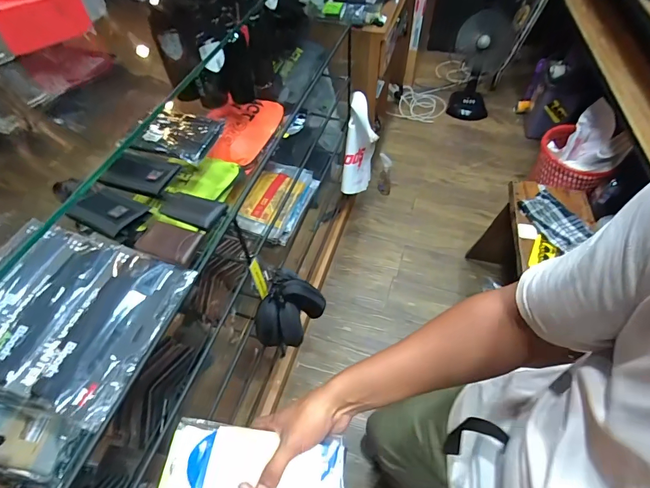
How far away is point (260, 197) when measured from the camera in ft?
3.54

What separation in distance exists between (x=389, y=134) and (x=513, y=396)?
5.800 feet

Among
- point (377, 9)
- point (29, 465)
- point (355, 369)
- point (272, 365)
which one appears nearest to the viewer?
point (355, 369)

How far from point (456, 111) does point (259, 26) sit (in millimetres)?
1715

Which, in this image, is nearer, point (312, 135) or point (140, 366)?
point (140, 366)

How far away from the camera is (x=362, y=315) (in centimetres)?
152.6

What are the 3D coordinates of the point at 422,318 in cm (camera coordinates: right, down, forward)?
(39.6, 30.3, 150.6)

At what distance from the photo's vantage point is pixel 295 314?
0.96m

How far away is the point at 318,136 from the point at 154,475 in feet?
4.29

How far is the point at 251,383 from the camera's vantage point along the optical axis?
128.2 centimetres

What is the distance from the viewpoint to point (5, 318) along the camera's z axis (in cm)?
56.3

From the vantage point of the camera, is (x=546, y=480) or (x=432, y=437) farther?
(x=432, y=437)

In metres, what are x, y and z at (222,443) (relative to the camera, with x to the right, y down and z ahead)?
(-0.123, 0.239, 0.447)

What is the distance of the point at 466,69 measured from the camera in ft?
8.02

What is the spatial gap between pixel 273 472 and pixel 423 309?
1.20m

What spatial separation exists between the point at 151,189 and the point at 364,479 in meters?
1.09

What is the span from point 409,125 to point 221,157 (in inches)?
61.67

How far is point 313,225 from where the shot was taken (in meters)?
1.73

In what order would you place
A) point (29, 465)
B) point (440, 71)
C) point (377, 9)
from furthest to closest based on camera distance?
point (440, 71) → point (377, 9) → point (29, 465)

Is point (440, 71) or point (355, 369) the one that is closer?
point (355, 369)

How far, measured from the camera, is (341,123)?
152.6cm

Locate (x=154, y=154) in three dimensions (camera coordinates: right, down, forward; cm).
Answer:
(-36.4, -19.1, 79.6)

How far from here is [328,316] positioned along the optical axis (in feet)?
5.00
